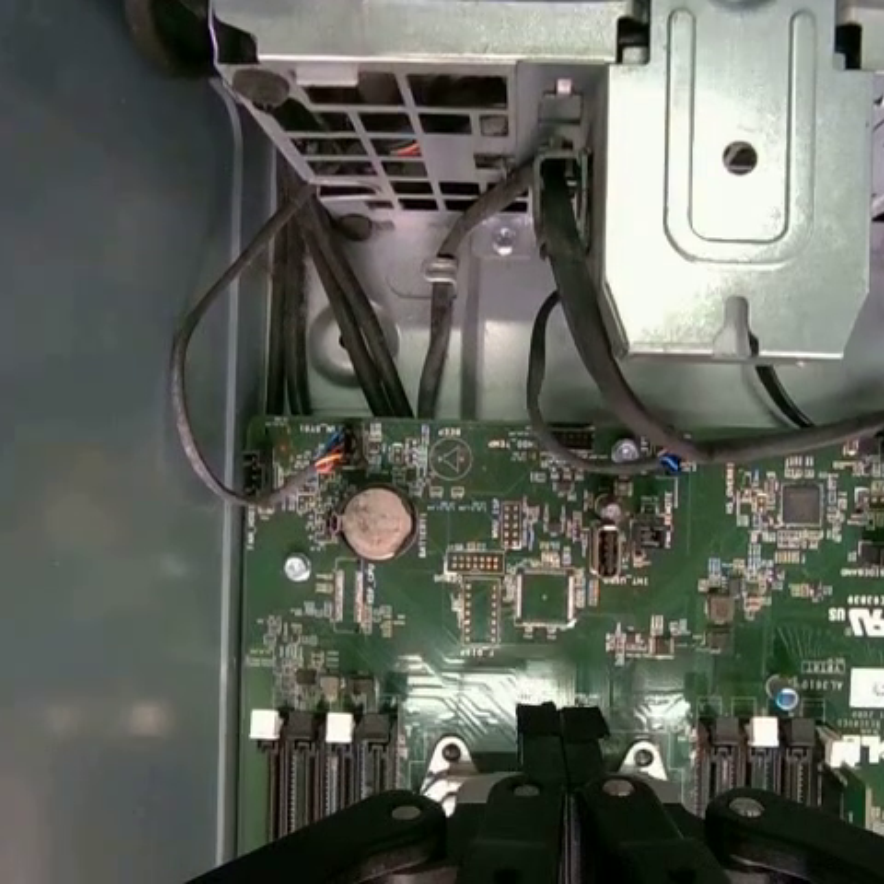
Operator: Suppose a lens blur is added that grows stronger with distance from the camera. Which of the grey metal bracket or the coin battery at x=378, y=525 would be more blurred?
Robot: The coin battery
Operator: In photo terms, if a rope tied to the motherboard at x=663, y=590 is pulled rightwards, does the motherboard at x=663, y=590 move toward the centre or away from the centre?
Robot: Away from the centre
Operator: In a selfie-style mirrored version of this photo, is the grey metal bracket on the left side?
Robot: Yes
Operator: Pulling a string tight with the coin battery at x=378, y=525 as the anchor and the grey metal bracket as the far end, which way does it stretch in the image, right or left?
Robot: Right
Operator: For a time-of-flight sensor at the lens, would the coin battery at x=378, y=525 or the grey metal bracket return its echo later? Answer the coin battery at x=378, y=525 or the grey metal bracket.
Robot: The coin battery
